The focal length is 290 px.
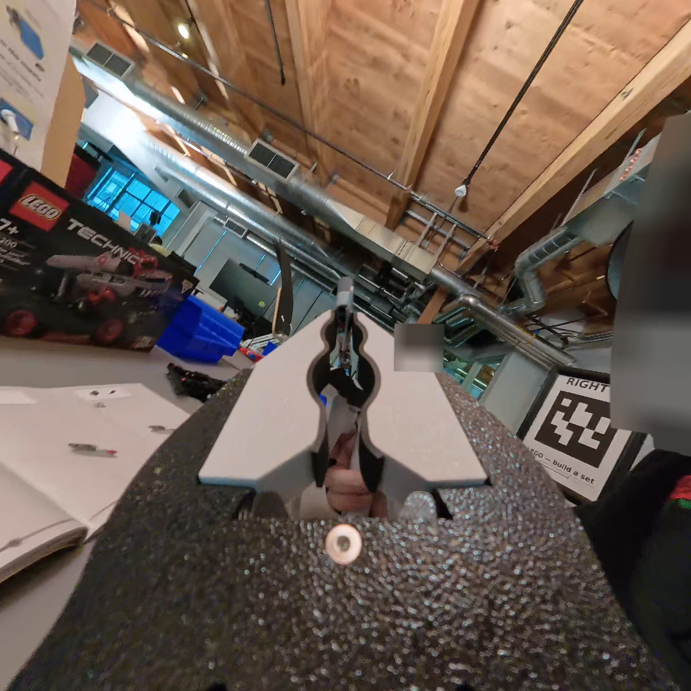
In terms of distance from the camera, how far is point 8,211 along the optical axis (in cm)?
21.7

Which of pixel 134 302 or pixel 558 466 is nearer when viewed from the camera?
pixel 134 302

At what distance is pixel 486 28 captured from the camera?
204.1cm

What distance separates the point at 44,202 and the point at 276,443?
1.017 feet

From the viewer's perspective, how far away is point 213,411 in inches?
3.18

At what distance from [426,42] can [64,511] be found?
3397mm

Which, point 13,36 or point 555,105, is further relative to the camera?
point 555,105

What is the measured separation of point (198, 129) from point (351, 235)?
249.9cm

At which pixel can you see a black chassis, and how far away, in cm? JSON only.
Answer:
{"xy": [194, 381], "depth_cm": 38.6}

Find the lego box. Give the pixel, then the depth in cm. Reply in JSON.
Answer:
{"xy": [75, 269], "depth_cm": 28.3}

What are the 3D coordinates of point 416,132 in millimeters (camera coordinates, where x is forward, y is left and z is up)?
(2716, -666, 1997)

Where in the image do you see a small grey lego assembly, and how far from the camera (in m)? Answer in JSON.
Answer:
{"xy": [344, 295], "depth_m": 0.132}

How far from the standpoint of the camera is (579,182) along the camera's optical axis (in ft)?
8.327

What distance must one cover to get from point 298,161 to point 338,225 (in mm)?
1381

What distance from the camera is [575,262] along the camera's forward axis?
310.2 centimetres

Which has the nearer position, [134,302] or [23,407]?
[23,407]

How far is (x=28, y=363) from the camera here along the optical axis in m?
0.245

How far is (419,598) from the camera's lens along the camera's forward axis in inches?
1.73

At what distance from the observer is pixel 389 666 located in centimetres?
3.8

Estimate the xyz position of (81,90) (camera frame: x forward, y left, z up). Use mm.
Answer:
(378, 344, 332)
